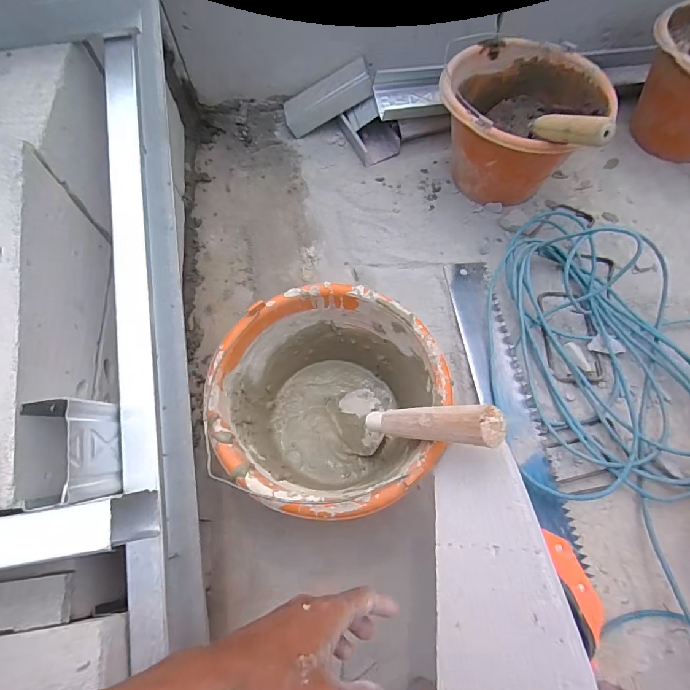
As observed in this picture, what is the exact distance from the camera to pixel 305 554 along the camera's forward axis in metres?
0.531

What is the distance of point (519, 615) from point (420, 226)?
590 mm

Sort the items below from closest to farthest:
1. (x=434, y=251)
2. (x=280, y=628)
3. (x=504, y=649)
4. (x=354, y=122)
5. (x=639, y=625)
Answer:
(x=280, y=628) → (x=504, y=649) → (x=639, y=625) → (x=434, y=251) → (x=354, y=122)

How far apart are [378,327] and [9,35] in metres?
0.488

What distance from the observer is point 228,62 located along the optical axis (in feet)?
2.628

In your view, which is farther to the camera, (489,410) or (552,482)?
(552,482)

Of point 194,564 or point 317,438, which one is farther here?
point 317,438

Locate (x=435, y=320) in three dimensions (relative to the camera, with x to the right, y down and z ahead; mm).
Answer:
(142, -38, 651)

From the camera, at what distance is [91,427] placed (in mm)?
322

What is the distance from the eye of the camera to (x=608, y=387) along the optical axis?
58.7 cm

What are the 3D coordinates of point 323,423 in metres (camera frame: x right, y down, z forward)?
(-0.028, 0.104, 0.548)

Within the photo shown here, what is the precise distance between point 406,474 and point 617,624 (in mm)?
326

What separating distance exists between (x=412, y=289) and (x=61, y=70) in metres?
0.507

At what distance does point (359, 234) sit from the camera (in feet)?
2.403

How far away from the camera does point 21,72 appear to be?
39.7cm

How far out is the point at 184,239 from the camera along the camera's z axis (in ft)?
2.358

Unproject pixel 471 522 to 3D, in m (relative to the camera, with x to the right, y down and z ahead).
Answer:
(0.111, 0.155, 0.361)

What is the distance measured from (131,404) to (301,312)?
0.694 ft

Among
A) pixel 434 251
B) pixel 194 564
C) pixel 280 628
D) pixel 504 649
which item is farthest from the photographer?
pixel 434 251

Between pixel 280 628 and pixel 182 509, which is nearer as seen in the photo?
pixel 280 628

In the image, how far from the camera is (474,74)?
0.698 metres

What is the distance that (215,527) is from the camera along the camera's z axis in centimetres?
52.6

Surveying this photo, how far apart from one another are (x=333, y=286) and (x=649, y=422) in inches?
18.34
